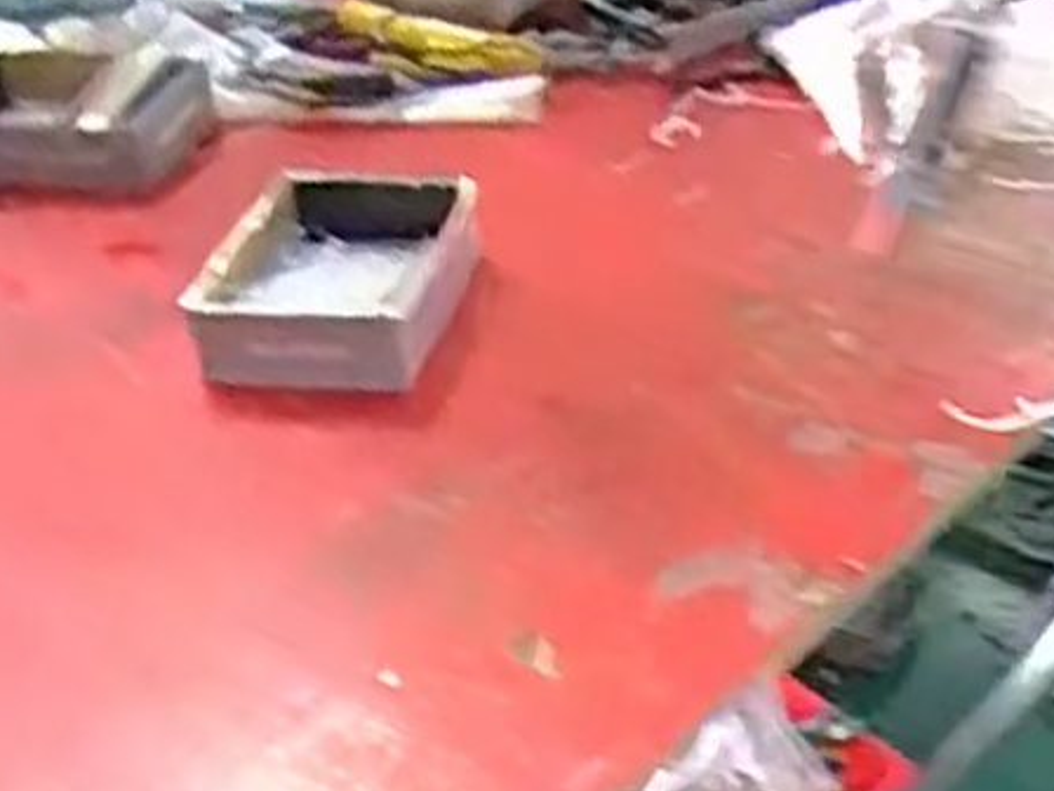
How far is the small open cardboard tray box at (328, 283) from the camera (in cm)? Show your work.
Endpoints: (187, 285), (471, 283)
True size ≈ 22.5 cm
Apparent size = √((471 − 187)² + (285 − 283)²) = 284 px
Focal length ≈ 1730 px
Depth = focal length × true size ÷ apparent size = 1730 × 22.5 ÷ 284 = 137.1 cm
